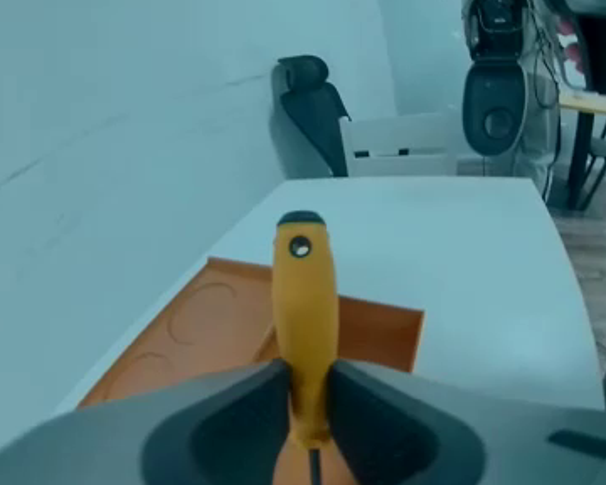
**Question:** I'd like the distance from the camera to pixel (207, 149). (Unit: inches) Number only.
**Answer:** 29.9

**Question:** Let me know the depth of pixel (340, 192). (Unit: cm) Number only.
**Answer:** 54.6

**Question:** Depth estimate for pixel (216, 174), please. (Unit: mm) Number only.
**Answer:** 799

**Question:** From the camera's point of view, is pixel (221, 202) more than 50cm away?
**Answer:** yes

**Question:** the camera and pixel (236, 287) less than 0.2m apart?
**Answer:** no

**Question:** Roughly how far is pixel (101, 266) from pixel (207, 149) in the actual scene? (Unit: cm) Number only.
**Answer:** 46.7

